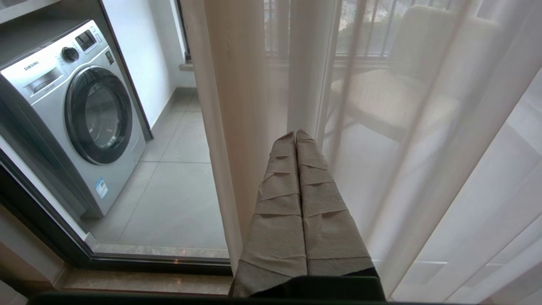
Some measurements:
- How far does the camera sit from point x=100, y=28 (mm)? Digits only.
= 1287
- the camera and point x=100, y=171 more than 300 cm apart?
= No
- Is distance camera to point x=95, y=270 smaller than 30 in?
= No
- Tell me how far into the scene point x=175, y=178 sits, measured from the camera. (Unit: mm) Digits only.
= 1552
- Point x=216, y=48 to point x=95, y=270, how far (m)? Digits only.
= 1.26
